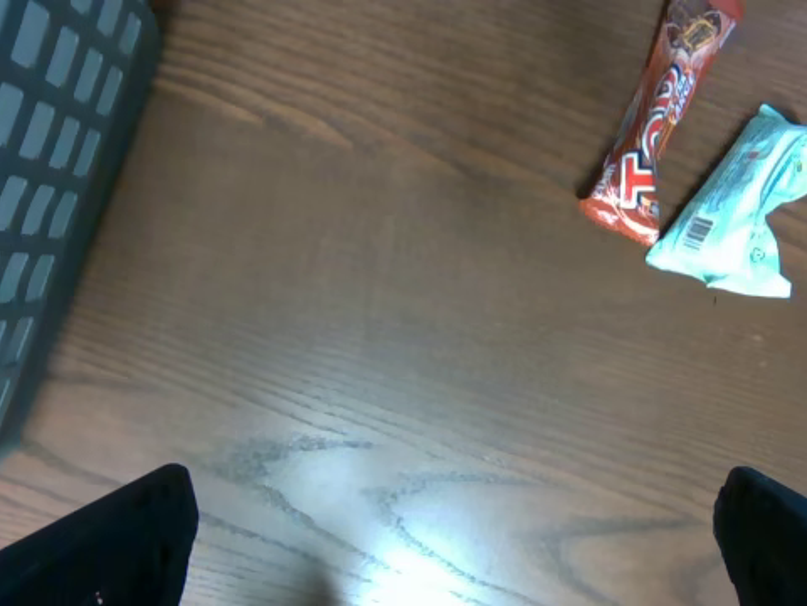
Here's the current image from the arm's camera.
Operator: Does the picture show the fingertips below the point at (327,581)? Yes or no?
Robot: No.
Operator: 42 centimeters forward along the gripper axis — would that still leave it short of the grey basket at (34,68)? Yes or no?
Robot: no
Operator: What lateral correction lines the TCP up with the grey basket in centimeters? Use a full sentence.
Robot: The TCP must translate sideways to align with the grey basket, by 18.5 centimeters left.
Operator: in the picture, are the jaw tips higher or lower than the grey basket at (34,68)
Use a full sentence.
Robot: The jaw tips are lower in the picture.
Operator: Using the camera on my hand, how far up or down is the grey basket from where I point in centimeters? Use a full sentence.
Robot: In the end effector frame, the vertical misalignment between the approach axis and the grey basket is 6.1 centimeters up.
